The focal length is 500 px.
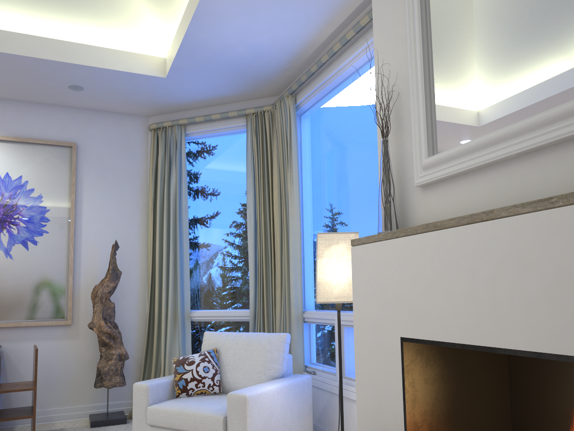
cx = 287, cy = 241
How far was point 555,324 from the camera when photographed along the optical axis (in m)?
1.11

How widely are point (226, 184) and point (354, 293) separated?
2.42 m

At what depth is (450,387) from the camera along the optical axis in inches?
66.0

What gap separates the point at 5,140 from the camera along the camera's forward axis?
3.86 metres

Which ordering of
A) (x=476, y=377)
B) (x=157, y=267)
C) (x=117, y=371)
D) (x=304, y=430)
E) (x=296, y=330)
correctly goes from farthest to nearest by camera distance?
1. (x=157, y=267)
2. (x=117, y=371)
3. (x=296, y=330)
4. (x=304, y=430)
5. (x=476, y=377)

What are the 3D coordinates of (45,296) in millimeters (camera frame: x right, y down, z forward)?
(-1877, 422, 3851)

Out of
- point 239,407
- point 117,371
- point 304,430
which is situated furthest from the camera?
point 117,371

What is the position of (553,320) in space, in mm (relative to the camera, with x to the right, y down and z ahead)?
(597, 176, 1113)

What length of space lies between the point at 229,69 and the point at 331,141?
0.90 metres

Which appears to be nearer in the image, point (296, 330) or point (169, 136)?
point (296, 330)

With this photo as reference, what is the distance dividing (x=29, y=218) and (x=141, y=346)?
1338 millimetres

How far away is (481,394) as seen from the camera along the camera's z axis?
5.66 ft

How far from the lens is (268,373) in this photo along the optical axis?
2.84 metres

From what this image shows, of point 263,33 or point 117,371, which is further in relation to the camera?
point 117,371

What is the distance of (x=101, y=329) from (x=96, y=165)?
1.36m

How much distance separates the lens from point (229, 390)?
2934mm

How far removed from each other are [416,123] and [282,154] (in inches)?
81.2

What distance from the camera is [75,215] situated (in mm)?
4014

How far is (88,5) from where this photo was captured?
3.30 metres

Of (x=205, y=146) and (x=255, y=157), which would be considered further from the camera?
(x=205, y=146)

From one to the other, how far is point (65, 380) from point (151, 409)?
153cm

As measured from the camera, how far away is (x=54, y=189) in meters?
3.96

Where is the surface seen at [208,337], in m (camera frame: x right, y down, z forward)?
(-0.50, 0.61, 3.16)
